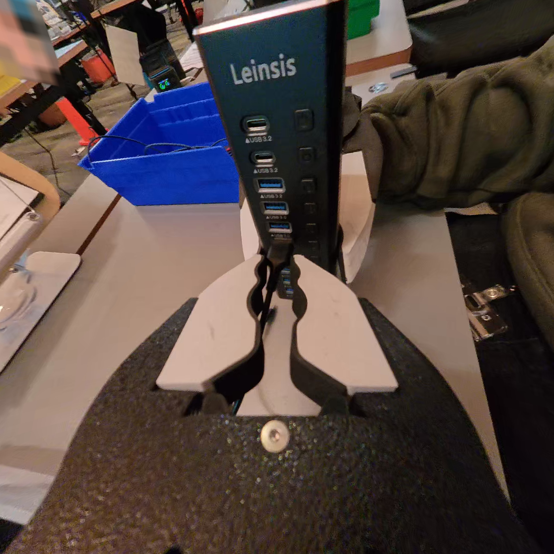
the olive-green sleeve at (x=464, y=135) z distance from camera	22.6 cm
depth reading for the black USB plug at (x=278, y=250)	13.7 cm
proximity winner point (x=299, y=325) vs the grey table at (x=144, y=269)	point (x=299, y=325)
